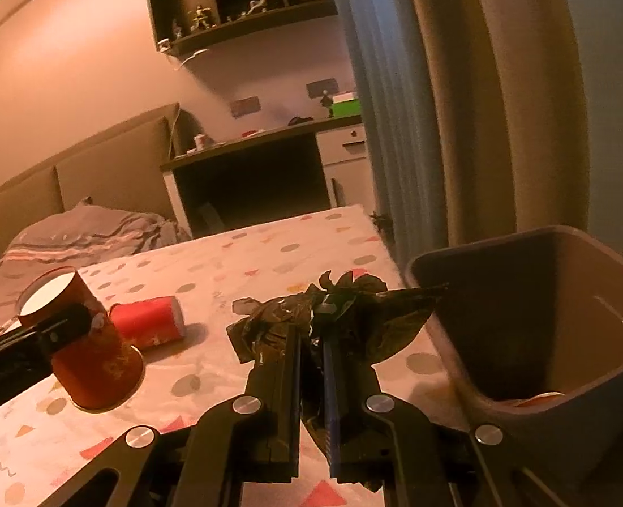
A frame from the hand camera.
the crumpled dark wrapper near (x=341, y=318) z-depth (millimeters): 128
the grey bin near (x=567, y=335) depth from viewpoint (millimeters): 357
depth margin the point at (x=475, y=129) over the point at (x=63, y=358) (millimeters): 277
